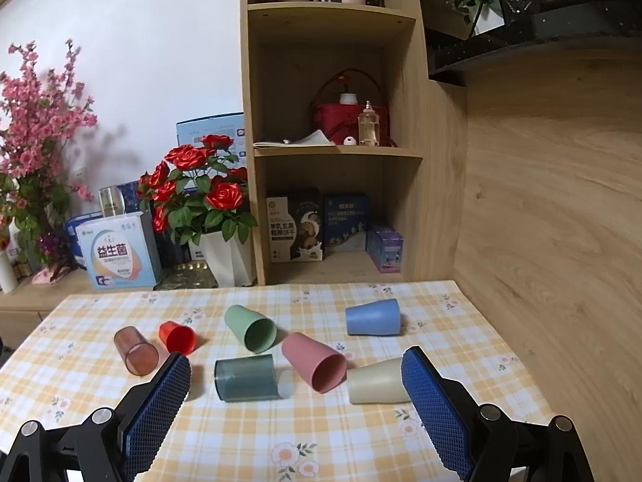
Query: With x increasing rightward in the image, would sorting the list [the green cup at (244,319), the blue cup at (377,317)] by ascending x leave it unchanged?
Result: yes
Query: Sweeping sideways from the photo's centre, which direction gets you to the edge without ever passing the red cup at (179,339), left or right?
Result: right
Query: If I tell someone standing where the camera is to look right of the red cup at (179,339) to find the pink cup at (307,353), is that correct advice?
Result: yes
